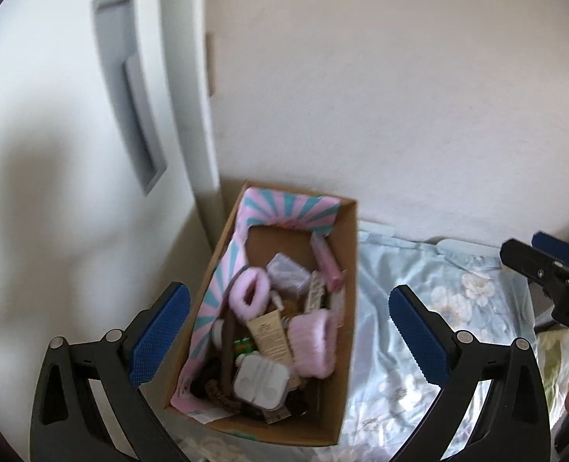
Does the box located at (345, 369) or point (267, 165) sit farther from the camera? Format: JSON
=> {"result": "point (267, 165)"}
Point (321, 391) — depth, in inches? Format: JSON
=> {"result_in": 10.2}
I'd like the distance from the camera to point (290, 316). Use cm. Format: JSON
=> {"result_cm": 30.7}
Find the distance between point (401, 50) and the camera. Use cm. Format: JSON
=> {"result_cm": 18.5}
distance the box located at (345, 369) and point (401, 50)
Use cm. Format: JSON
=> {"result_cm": 35.1}
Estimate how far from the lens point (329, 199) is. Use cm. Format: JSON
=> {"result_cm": 34.8}
